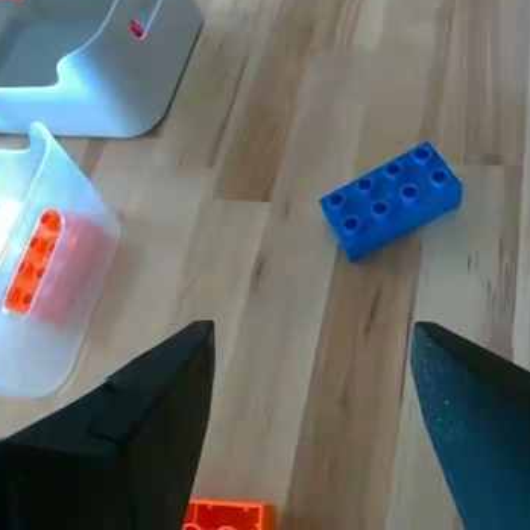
**Question:** Turning the photo upside down by spinning it 180 degrees, on which side would the white bin at [32, 59] appear, right or left?
**Answer:** right

**Question:** Poking the white bin at [32, 59] so it moves away from the image's vertical centre line: right or left side?
**Answer:** right

**Question:** Would a gripper entering from the left border of the photo reach the blue block at [410, 190] sooner than one entering from the right border?
**Answer:** no

